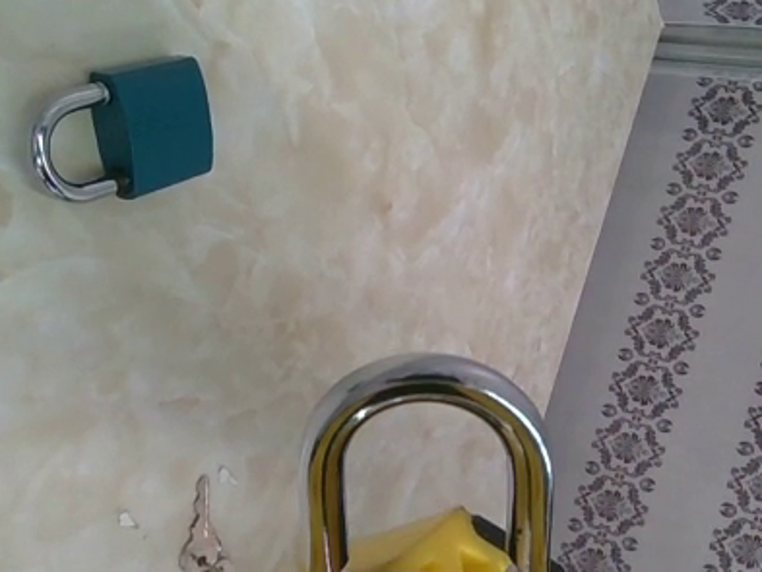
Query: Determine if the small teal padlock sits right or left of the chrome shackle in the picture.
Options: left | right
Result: left
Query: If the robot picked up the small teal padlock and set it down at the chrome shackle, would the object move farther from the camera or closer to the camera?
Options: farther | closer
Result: closer
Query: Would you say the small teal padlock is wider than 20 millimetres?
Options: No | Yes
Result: Yes
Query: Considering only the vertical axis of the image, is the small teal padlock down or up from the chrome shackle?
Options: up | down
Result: up
